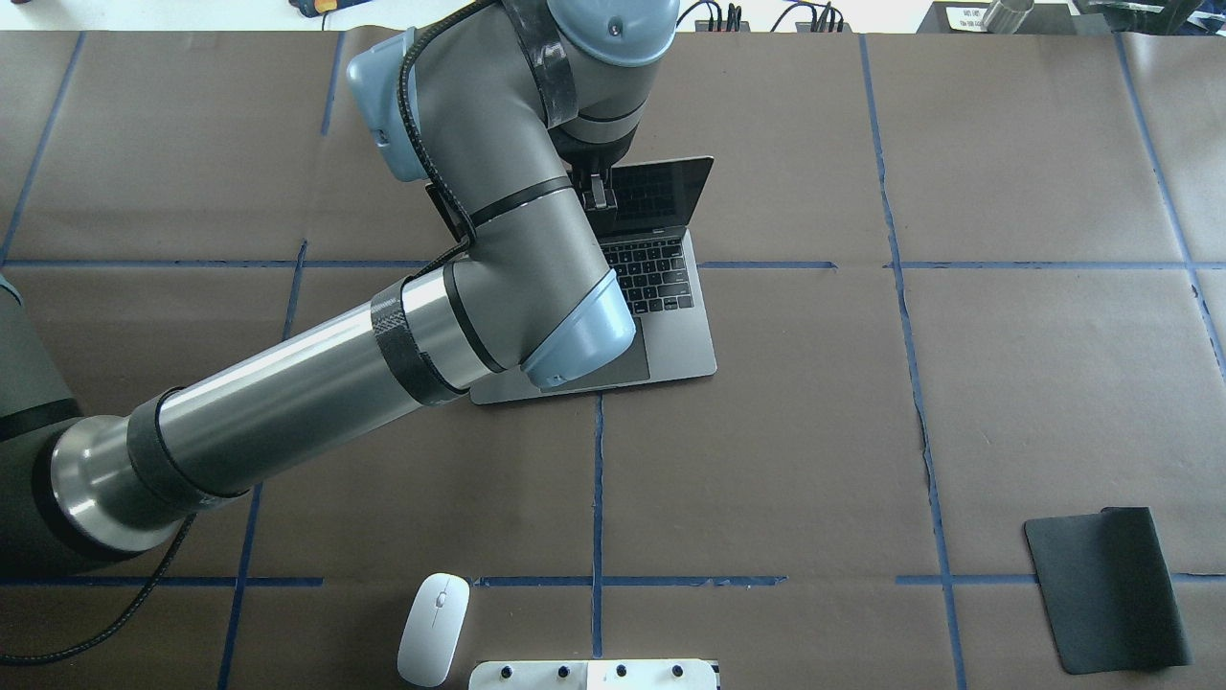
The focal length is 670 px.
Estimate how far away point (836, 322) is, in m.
0.87
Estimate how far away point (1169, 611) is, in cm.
73.6
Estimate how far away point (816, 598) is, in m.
0.75
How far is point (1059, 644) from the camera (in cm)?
73.8
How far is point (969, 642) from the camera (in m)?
0.74
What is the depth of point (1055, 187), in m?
0.94
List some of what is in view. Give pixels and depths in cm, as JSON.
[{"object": "metal cup", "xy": [1006, 16], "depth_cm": 107.9}]
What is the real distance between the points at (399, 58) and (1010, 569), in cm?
80.7
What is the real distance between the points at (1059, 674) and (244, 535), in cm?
92.0
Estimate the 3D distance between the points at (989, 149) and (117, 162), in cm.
124.5
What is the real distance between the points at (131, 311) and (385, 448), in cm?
38.7
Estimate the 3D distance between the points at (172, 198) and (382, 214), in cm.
29.3
